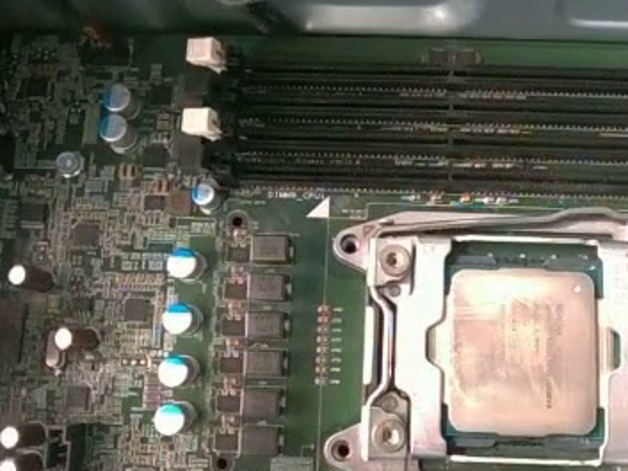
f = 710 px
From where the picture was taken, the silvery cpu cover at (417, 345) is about 7 inches away.
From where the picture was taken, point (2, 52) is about 9 inches away.
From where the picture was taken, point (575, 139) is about 8 inches away.
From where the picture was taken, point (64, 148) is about 8 inches away.
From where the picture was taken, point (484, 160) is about 8 inches away.
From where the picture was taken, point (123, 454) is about 8 inches away.
